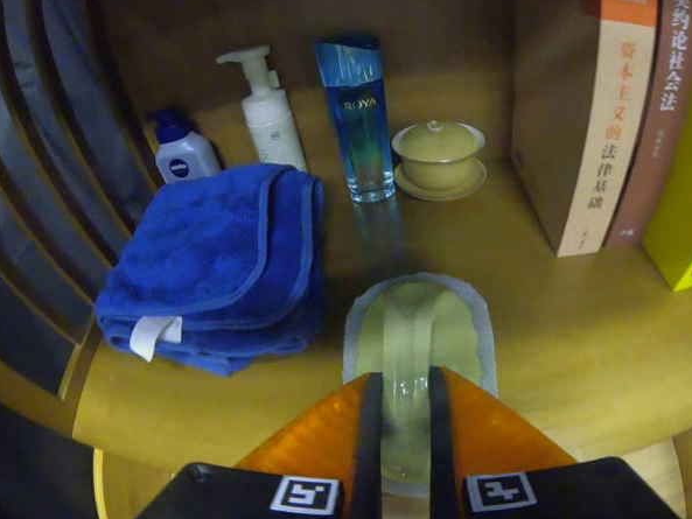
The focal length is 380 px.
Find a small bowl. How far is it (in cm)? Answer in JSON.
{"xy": [433, 146], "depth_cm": 33.3}
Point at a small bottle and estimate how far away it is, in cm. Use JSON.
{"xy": [346, 53], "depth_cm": 27.1}
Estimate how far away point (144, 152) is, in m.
0.365
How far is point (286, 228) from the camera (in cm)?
26.0
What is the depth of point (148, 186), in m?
0.377
